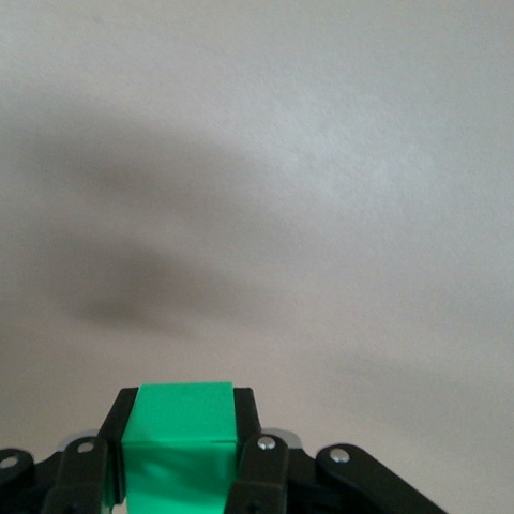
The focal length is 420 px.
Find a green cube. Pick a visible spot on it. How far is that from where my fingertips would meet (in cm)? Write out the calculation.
Where the fingertips would meet: pixel (186, 409), depth ≈ 16.4 cm
Green cube: pixel (181, 433), depth ≈ 12.1 cm
Ahead = object depth - fingertip depth = 12.1 - 16.4 = -4.3 cm
Right of the fingertips ≈ 0.1 cm
Down from the fingertips ≈ -0.9 cm
Total distance = √(ahead² + right² + down²) = √((-4.3)² + 0.1² + (-0.9)²) = 4.4 cm
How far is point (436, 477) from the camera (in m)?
0.305
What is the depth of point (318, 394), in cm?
29.3
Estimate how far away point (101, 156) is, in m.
0.259
